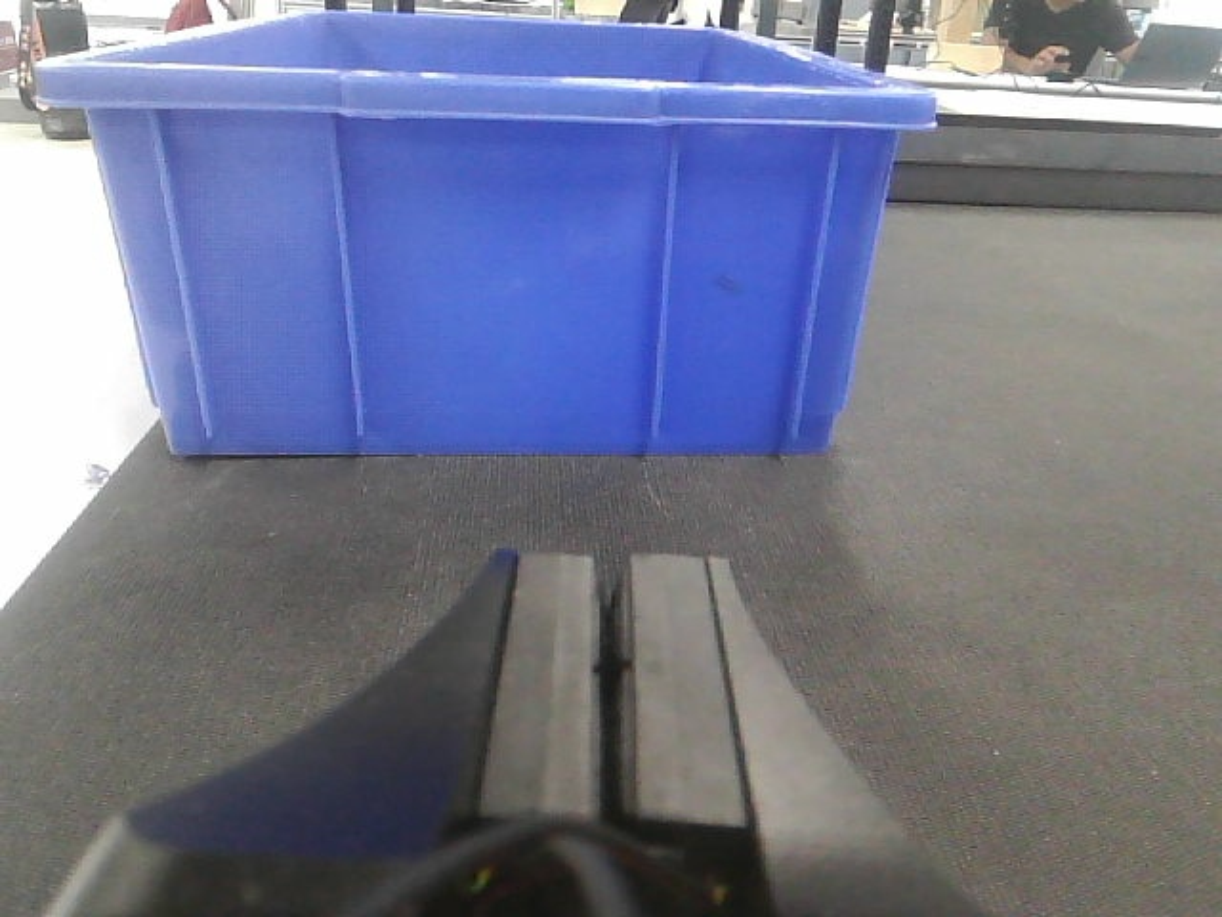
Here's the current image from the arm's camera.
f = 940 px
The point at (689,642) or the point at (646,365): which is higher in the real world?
the point at (689,642)
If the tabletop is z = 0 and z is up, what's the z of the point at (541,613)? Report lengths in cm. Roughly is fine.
15 cm
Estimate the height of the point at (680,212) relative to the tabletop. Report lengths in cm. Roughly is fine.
12 cm
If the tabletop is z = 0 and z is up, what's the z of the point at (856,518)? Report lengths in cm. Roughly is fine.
0 cm
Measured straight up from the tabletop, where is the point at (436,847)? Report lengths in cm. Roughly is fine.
16 cm
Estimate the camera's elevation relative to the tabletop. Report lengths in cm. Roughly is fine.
21 cm
